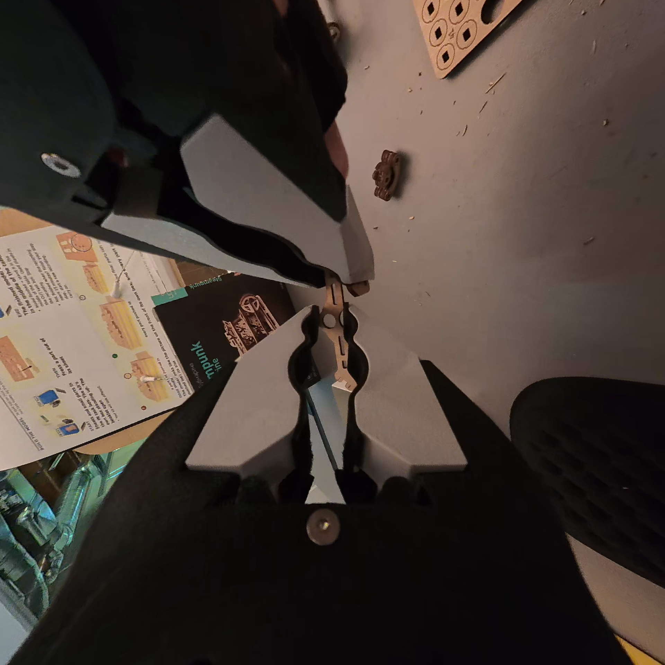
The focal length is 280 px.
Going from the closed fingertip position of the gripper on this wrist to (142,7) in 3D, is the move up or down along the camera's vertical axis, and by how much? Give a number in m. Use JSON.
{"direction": "up", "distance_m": 0.029}

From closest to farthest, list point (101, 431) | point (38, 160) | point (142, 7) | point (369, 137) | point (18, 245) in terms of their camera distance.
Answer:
point (142, 7) < point (38, 160) < point (369, 137) < point (18, 245) < point (101, 431)

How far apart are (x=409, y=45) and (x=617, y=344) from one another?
20.9cm

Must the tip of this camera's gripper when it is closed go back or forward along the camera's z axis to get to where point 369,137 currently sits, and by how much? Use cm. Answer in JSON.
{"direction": "forward", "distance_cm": 6.0}

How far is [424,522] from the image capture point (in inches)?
1.99

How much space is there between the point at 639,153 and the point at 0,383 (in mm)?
631

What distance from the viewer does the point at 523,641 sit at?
0.038 metres

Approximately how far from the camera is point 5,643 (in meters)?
1.946

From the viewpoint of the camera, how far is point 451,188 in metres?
0.183

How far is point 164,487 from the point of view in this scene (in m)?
0.060

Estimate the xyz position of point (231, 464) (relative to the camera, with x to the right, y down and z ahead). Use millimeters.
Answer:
(-23, 30, 64)

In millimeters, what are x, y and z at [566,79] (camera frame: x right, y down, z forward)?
(105, -114, 126)

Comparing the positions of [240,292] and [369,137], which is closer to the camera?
[369,137]

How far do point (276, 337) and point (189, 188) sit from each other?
2.18 inches

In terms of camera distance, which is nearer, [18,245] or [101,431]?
[18,245]

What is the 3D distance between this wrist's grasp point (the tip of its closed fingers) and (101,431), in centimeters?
44.8

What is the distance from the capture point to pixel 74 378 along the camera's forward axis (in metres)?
0.384

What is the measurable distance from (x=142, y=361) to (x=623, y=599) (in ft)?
1.795

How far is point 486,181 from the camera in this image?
166 mm

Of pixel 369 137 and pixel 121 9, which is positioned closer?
pixel 121 9

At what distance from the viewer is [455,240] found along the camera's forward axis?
194mm

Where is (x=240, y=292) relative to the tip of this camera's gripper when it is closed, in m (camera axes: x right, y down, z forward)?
(-0.124, -0.039, 0.226)

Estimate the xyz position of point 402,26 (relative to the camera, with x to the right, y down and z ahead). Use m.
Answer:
(0.042, -0.183, 0.167)

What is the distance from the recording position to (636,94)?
113 mm

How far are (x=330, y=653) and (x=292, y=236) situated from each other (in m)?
0.091

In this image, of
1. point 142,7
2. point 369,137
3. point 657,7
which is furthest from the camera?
point 369,137

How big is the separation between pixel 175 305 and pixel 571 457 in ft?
1.274
